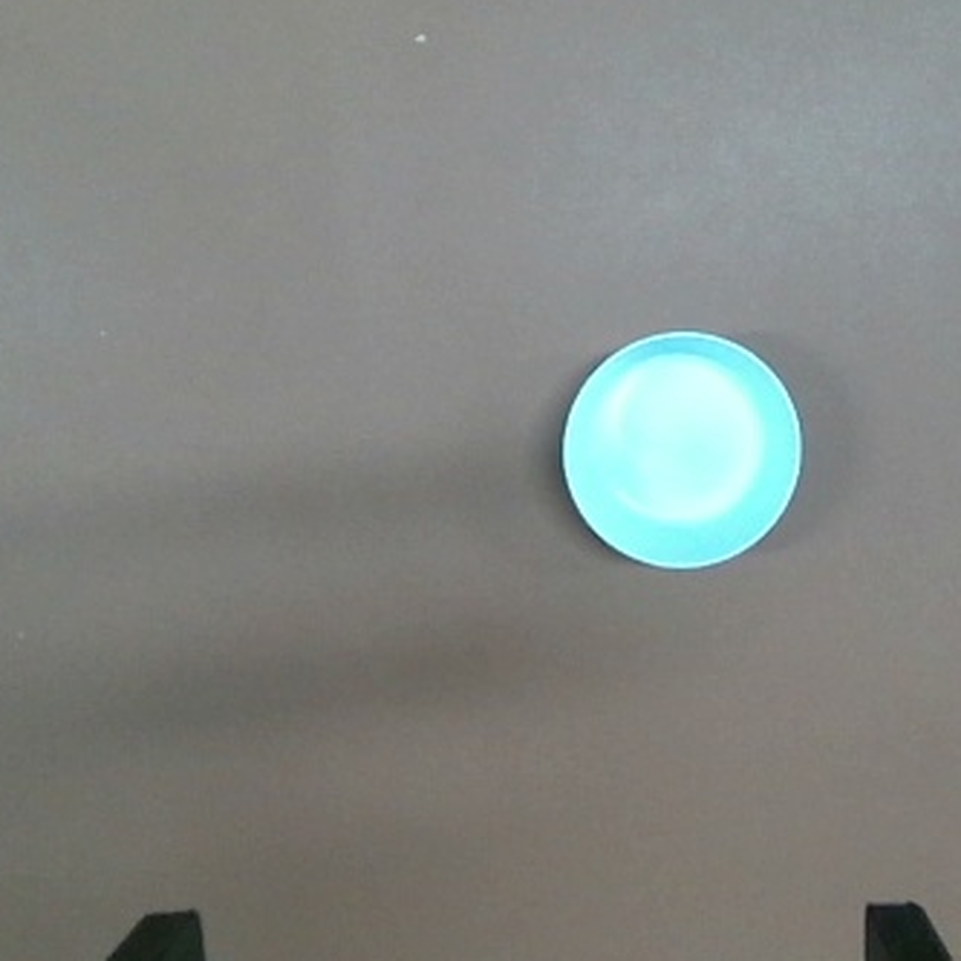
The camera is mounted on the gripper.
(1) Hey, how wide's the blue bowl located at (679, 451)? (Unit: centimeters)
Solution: About 12.6cm.
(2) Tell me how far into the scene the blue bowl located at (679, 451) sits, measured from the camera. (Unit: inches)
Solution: Around 23.8in.
